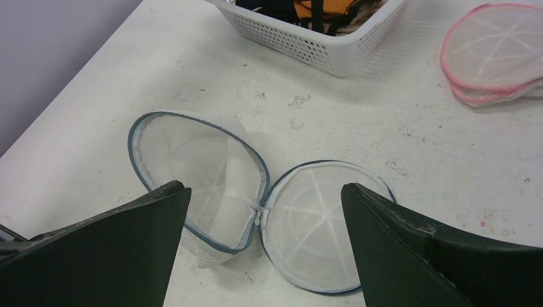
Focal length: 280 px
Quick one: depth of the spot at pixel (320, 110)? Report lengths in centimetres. 42.7 cm.
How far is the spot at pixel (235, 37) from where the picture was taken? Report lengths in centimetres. 58.7 cm.
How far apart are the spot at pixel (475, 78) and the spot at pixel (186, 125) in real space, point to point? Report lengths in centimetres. 37.4 cm.
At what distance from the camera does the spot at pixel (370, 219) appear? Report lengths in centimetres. 10.8 cm.
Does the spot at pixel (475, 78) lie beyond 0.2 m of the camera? Yes.
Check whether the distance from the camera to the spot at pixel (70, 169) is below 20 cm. No.
